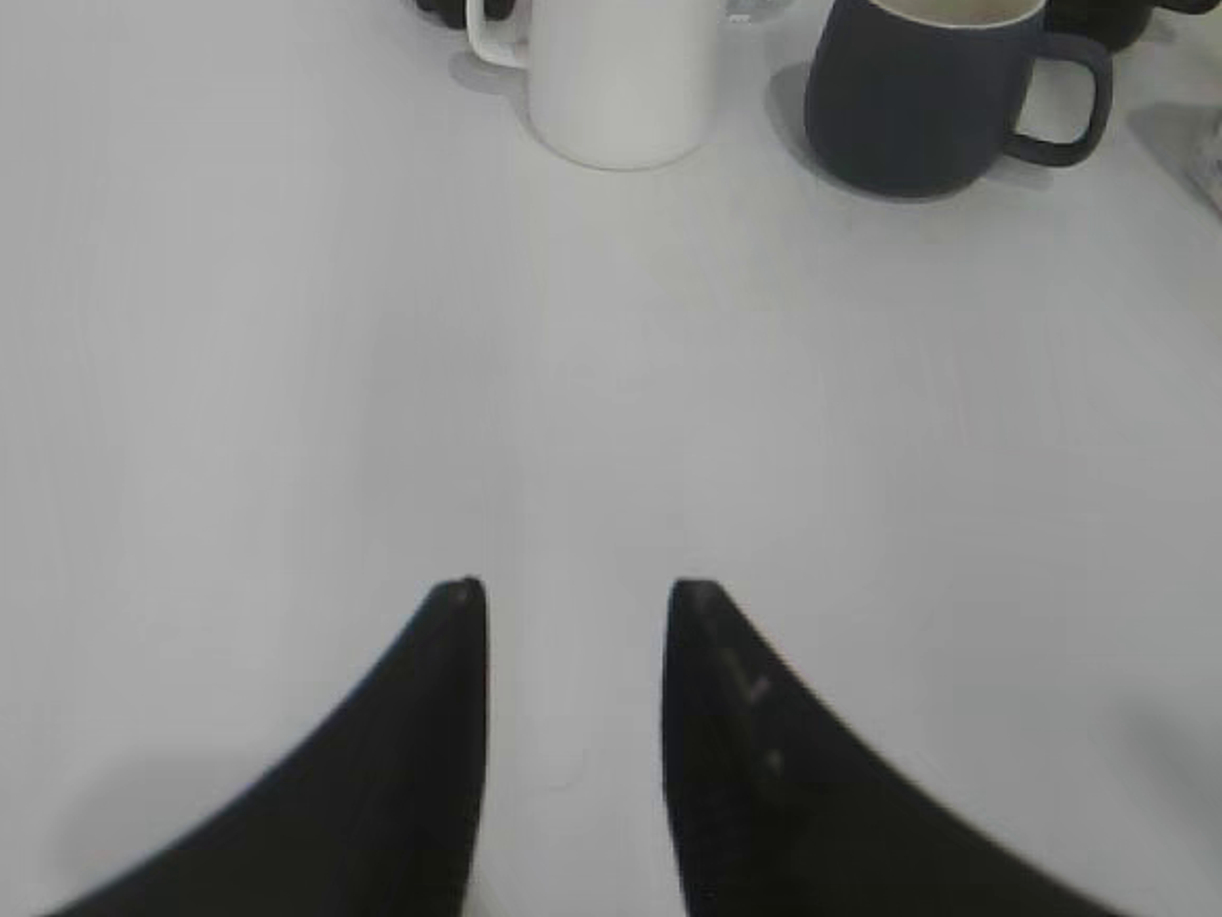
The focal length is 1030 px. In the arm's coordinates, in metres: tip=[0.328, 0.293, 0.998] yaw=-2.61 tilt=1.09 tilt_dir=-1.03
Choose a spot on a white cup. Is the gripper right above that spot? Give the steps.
White cup: pixel (619, 28)
Going straight down, the gripper lands: below the image
Gap right in the image ≈ 0.020 m
Gap up in the image ≈ 0.338 m
Image right, in the arm's axes = (cos(yaw), sin(yaw)) = (cos(-2.61), sin(-2.61)) = (-0.862, -0.507)
Image up, in the arm's axes = (-sin(yaw), cos(yaw)) = (0.507, -0.862)
Move = gap right × image right + gap up × image up = 0.020 × (-0.862, -0.507) + 0.338 × (0.507, -0.862) = (0.154, -0.301) m
Goal = tip + move = (0.328, 0.293) + (0.154, -0.301) = (0.482, -0.008) m
Length of the move = √(0.154² + (-0.301)²) = 0.338 m
Lined up (within 0.02 m)? 0.338 ≥ 0.02, so no
